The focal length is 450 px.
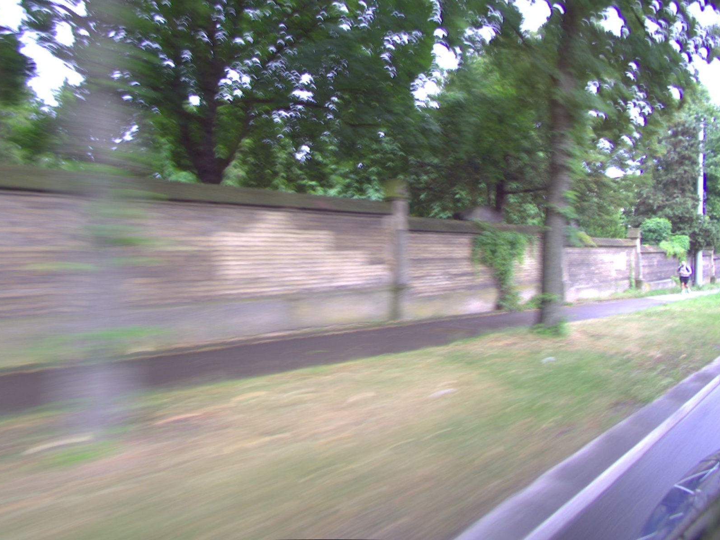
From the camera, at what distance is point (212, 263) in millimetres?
7292

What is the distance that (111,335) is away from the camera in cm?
614

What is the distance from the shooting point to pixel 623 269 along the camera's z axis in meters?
21.1

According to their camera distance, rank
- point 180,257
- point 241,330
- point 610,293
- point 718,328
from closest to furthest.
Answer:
point 180,257 → point 241,330 → point 718,328 → point 610,293

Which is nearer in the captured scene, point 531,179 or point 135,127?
point 135,127

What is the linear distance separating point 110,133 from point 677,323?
11900 millimetres

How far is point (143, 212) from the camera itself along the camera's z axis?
647 centimetres

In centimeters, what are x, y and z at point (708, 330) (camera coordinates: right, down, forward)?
(703, 119, 957)

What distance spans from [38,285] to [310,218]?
462 cm

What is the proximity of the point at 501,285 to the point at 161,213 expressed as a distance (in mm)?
10140

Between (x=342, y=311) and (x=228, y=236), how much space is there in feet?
9.58

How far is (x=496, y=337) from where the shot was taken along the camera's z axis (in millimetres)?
8133

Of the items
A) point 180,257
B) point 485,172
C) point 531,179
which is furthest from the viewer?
point 531,179

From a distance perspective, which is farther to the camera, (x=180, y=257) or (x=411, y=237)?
(x=411, y=237)

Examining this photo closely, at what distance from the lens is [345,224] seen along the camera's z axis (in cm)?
931

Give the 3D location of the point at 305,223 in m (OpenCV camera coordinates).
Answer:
(-1.07, -0.86, 8.58)

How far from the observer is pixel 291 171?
2113 cm

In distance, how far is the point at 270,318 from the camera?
26.3 feet

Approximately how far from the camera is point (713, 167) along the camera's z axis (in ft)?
113

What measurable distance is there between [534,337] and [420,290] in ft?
11.6

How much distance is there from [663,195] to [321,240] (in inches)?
1192

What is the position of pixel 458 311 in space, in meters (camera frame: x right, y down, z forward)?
(2.60, 1.06, 12.08)
